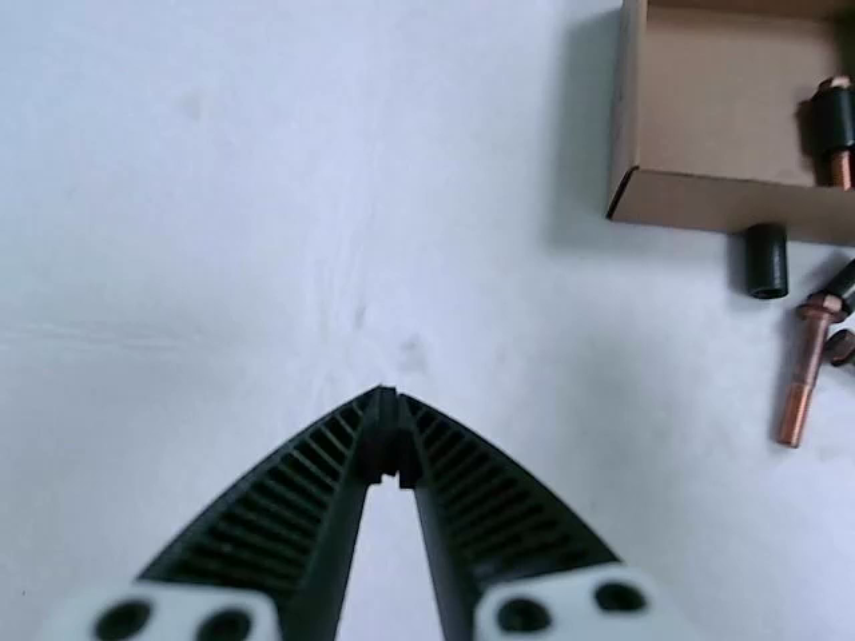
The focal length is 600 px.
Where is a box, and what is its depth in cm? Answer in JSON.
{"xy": [722, 203], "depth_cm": 28.2}
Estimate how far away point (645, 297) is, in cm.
30.0
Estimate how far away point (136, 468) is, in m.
0.286
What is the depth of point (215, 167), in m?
0.342
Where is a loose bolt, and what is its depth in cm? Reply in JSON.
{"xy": [802, 381], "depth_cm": 27.7}
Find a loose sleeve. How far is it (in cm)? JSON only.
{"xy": [764, 261], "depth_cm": 28.8}
